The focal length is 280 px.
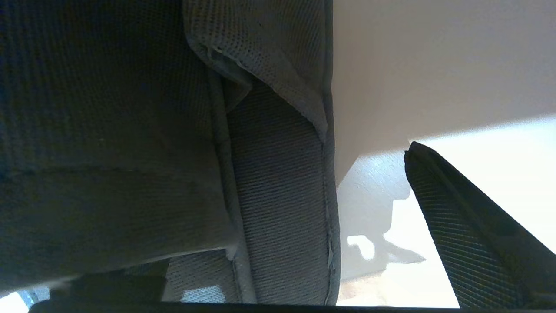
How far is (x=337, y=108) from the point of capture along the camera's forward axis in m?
0.155

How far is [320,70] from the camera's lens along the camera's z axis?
14.9 cm

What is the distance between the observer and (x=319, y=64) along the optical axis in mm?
147

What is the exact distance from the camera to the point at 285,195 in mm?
151

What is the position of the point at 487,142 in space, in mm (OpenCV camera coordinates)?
(130, -11, 173)

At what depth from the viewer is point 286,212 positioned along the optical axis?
15.0 cm

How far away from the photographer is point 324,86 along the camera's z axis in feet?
0.503

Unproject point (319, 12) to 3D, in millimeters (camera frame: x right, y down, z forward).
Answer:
(21, -76, 145)

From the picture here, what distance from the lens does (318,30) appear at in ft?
0.474

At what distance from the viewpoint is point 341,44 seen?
5.89 inches

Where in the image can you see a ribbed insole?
(278, 196)
